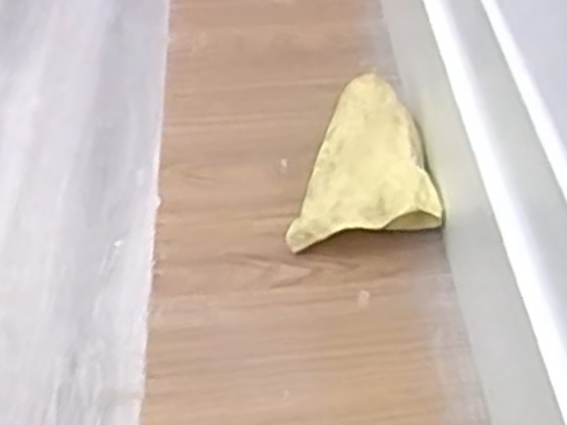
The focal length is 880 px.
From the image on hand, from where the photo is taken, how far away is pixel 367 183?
2.918 ft

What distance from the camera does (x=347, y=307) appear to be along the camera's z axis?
846 mm

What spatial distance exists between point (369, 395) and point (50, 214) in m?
0.402

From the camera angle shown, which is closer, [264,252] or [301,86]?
[264,252]

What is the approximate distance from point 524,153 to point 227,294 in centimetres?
34.8

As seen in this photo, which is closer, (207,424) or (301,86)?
(207,424)

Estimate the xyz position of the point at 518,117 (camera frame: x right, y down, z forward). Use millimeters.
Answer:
(173, -69, 640)

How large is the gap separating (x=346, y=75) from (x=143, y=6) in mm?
353

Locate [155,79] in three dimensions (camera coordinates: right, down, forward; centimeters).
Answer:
(-16.6, -17.3, 116.8)

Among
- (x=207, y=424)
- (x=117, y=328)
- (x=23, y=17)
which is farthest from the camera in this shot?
(x=23, y=17)

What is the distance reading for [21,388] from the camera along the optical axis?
79.1 cm

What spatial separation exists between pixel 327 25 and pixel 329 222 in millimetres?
390

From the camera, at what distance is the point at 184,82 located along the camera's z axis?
1.155 meters

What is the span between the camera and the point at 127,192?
3.174 ft

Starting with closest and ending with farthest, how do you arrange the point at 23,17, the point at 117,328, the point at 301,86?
the point at 117,328, the point at 301,86, the point at 23,17

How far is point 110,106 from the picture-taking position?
43.68 inches

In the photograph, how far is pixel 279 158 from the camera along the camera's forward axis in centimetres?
101.3

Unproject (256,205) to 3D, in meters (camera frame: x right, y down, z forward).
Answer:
(-0.029, -0.008, 0.953)

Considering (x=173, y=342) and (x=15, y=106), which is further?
(x=15, y=106)

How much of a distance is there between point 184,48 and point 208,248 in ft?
1.243

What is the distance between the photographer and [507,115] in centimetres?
66.6

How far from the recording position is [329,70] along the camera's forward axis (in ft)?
3.594

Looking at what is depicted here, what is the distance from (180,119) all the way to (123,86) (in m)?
0.111
